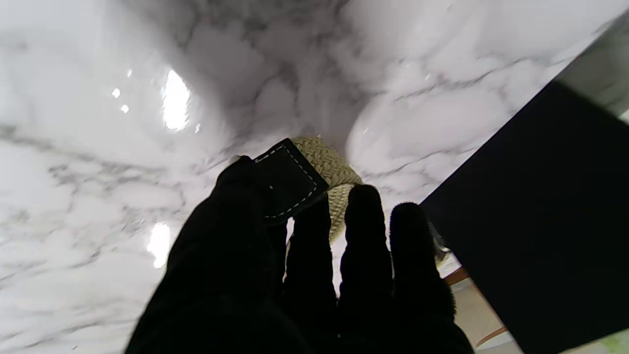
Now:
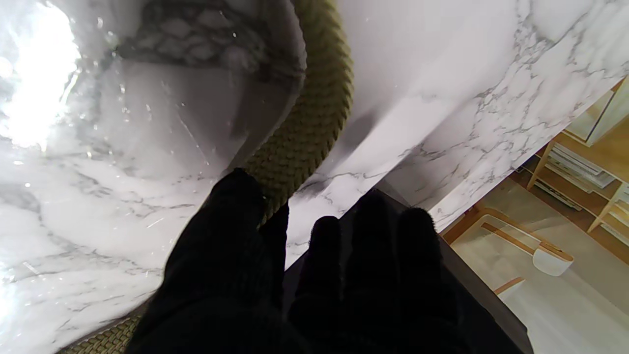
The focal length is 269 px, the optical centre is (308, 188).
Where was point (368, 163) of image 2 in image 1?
[556, 44]
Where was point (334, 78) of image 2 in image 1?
moved
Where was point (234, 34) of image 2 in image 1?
moved
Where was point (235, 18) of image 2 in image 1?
moved
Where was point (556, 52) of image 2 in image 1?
out of view
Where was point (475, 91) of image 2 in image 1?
out of view
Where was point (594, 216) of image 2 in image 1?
out of view
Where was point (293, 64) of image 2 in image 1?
moved
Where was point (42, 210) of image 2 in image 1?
[299, 90]
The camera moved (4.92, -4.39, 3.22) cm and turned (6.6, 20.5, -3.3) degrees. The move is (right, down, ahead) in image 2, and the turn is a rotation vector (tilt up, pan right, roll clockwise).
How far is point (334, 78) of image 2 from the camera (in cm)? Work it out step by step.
Same point in image 1: it moved, so can't triangulate
Depth ≈ 9.8 cm
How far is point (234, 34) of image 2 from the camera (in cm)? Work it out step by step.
Same point in image 1: it moved, so can't triangulate
Depth ≈ 9.0 cm
